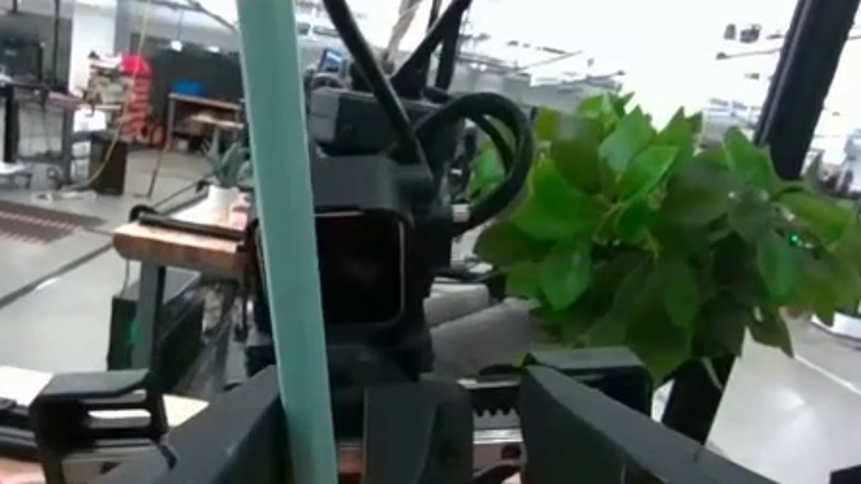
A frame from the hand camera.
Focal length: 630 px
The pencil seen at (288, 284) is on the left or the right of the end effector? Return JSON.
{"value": "left"}

